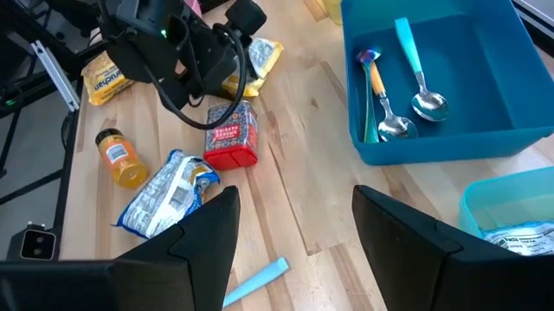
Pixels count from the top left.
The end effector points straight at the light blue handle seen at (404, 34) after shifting 174 mm right and 75 mm up.
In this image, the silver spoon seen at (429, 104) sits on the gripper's right.
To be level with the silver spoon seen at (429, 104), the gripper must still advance 245 mm.
